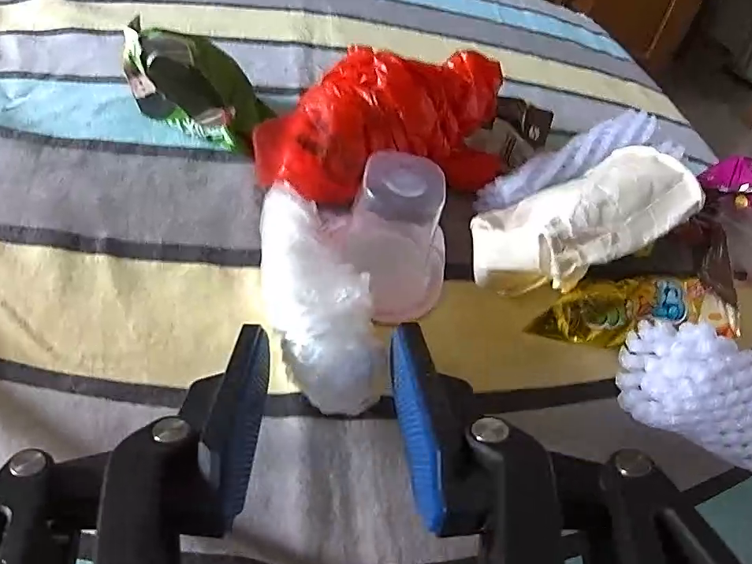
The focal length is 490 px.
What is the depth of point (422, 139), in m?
0.16
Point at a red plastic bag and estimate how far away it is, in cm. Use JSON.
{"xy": [380, 98], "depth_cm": 15.5}
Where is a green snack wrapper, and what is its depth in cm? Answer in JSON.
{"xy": [183, 81], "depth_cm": 16.1}
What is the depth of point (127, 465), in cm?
6.5
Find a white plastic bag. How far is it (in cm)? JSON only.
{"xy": [318, 305], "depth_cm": 12.4}
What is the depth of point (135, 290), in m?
0.14
